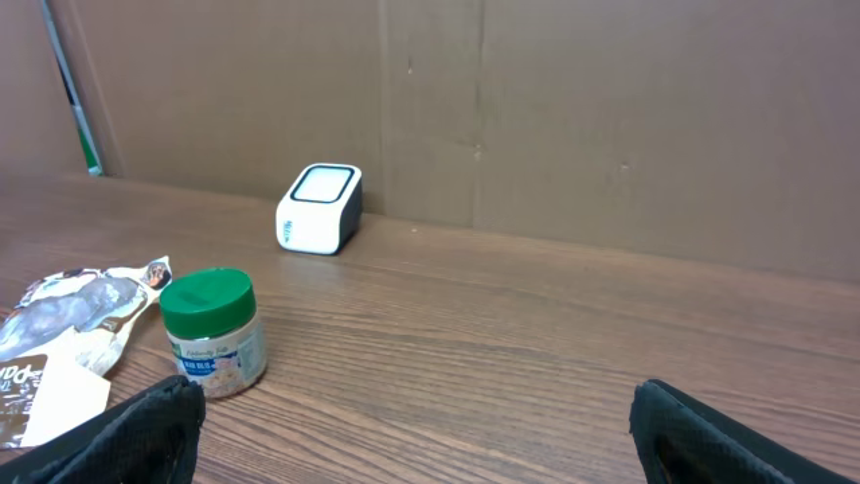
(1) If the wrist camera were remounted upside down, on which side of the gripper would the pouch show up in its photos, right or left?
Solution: right
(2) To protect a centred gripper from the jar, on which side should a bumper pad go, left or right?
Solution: left
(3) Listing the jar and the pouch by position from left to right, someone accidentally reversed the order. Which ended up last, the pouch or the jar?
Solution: the pouch
